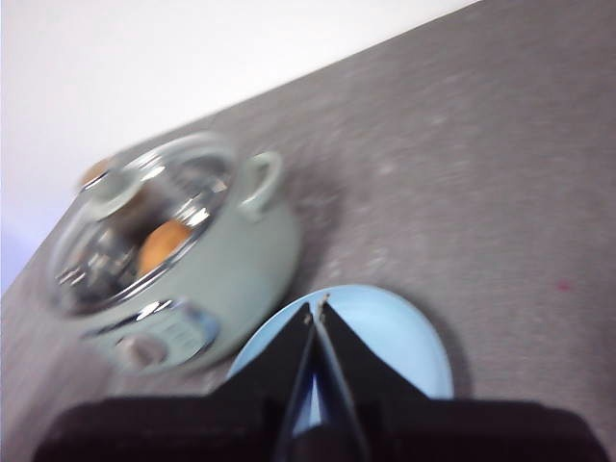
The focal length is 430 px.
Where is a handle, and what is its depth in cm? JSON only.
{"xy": [253, 206], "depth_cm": 38.4}
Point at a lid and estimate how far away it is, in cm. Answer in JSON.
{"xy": [178, 182], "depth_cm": 49.6}
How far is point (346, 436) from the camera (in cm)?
8.1
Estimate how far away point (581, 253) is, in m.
0.33
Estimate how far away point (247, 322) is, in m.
0.40
